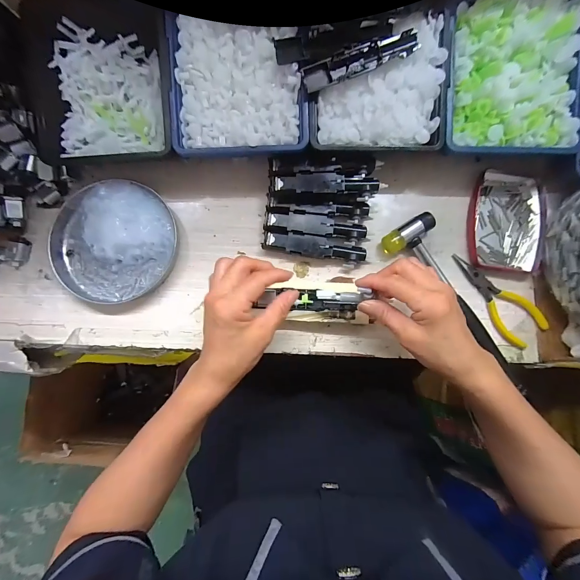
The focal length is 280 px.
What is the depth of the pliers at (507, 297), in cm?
33.2
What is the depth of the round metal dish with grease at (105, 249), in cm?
33.4
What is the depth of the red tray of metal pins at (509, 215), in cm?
34.0
